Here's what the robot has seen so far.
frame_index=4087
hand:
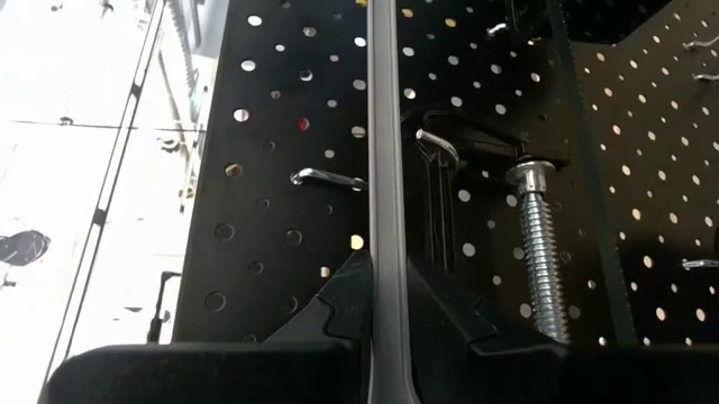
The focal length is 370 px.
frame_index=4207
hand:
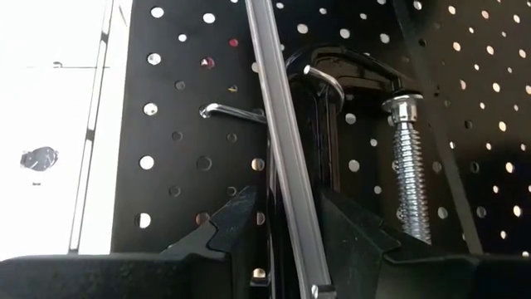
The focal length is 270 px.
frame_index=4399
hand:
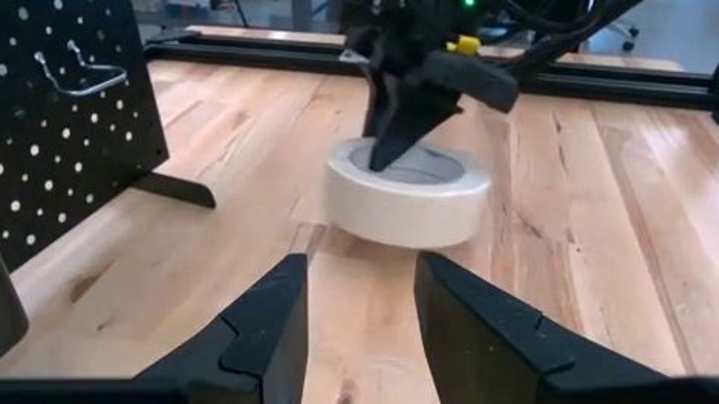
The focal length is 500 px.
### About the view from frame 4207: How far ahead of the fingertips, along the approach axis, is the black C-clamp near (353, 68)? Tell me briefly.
Around 44 millimetres forward.

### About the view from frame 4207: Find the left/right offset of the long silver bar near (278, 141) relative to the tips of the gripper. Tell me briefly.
Approximately 6 millimetres to the left.

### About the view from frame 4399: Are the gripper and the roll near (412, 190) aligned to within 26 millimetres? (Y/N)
N

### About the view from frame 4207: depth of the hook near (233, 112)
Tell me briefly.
Around 128 millimetres.

